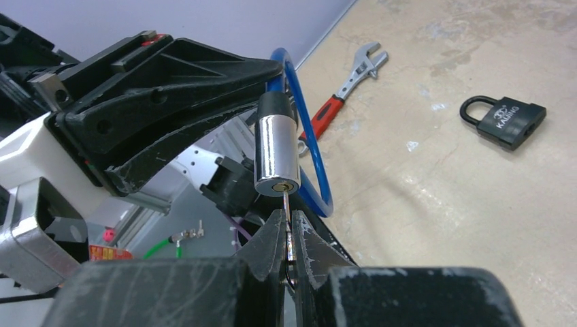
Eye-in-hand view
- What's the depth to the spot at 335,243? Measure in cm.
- It's 45.0 centimeters away.
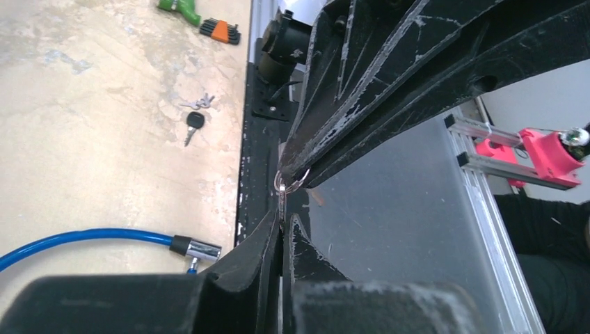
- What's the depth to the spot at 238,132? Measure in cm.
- It's 49.9 centimeters away.
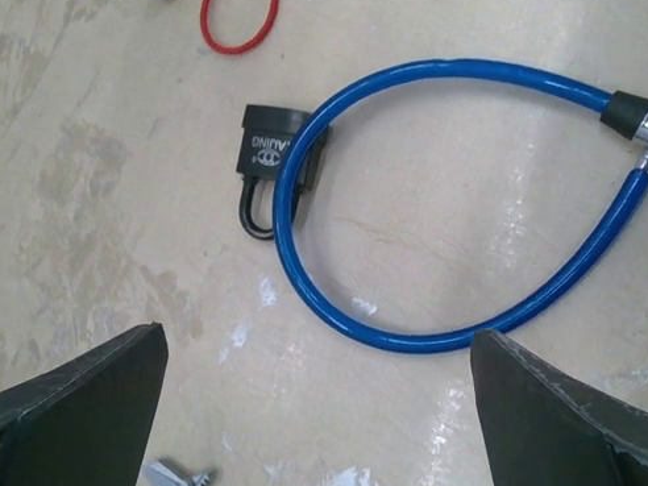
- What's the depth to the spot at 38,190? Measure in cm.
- It's 48.4 centimeters away.
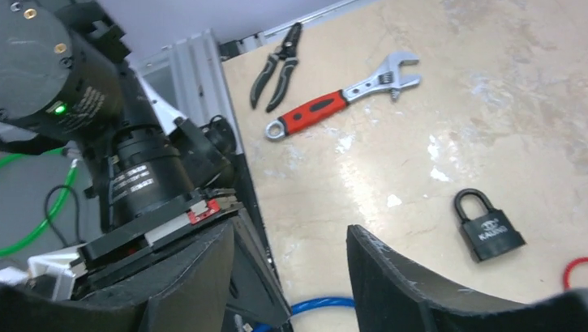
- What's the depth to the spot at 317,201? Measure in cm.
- It's 49.6 centimeters away.
